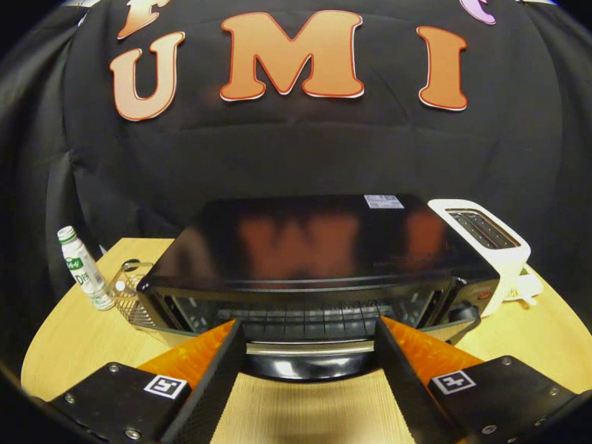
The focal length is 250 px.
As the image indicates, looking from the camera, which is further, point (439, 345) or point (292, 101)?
point (292, 101)

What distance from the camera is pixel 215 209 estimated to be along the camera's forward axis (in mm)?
303

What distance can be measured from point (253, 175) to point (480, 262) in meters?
0.577

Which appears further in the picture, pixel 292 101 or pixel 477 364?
pixel 292 101

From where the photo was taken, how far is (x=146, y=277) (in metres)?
0.182

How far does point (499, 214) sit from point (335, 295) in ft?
2.718

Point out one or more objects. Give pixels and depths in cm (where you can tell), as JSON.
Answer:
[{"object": "black toaster oven", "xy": [314, 244], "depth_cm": 22.4}, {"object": "wire basket", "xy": [130, 298]}, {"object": "pale wooden table", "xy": [299, 429]}, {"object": "small bottle", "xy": [84, 267]}, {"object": "white slot toaster", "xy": [487, 244], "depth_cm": 28.2}]

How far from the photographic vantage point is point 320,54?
0.476 metres

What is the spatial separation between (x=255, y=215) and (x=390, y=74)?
0.539 metres

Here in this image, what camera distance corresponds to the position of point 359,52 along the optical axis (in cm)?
46.7

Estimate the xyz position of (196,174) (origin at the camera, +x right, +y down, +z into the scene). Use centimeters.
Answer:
(-28.2, -15.2, 66.0)

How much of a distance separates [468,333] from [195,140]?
0.773 m

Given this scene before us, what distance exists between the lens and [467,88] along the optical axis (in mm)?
479

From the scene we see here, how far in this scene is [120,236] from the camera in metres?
0.788

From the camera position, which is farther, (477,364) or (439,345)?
(439,345)

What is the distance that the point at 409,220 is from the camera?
0.264m

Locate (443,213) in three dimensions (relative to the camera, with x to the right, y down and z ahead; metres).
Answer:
(0.246, -0.017, 0.370)

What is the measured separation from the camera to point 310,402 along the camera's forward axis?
0.219 m
